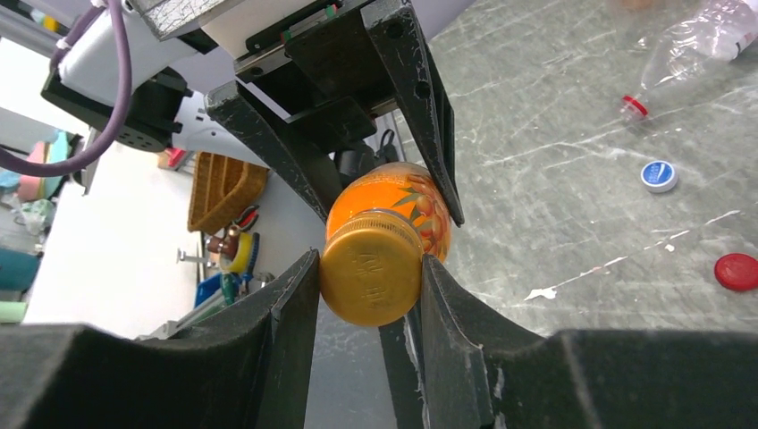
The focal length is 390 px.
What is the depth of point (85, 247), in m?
2.47
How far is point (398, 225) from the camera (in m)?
0.15
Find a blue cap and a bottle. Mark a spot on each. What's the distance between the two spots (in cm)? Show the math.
Blue cap: pixel (659, 176), depth ≈ 39.0 cm
Bottle: pixel (388, 222), depth ≈ 14.6 cm
Offset in the image plane ≈ 27.9 cm
Depth offset = 39.0 − 14.6 = 24.4 cm
Total distance = √(offset in the image plane² + depth offset²) = √(27.9² + 24.4²) = 37.1 cm
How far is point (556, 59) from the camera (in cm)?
52.8
